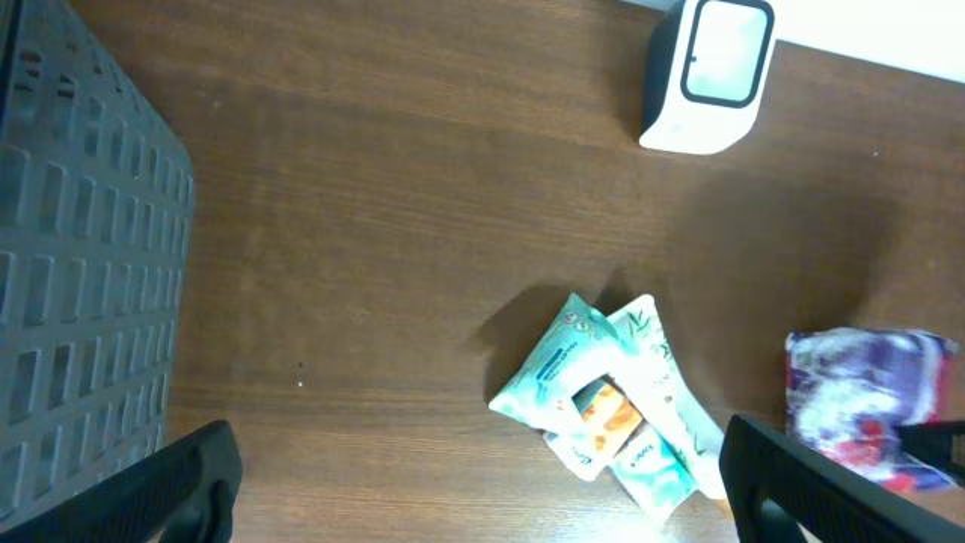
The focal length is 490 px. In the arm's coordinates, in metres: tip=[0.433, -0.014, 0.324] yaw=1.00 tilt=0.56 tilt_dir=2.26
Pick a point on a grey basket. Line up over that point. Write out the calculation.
Grey basket: at (95, 165)
Where the gripper would land: (407, 339)
Gap right in the image ≈ -0.151 m
Gap up in the image ≈ 0.089 m
Image right, in the arm's axes = (cos(yaw), sin(yaw)) = (cos(1.00), sin(1.00)) = (0.540, 0.841)
Image up, in the arm's axes = (-sin(yaw), cos(yaw)) = (-0.841, 0.540)
Move = gap right * image right + gap up * image up = -0.151 * (0.540, 0.841) + 0.089 * (-0.841, 0.540) = (-0.156, -0.079) m
Target = tip + move = (0.433, -0.014) + (-0.156, -0.079) = (0.277, -0.093) m
Length of the move = sqrt((-0.156)^2 + (-0.079)^2) = 0.175 m
Lined up already (within 0.02 m)? 0.175 >= 0.02, so no
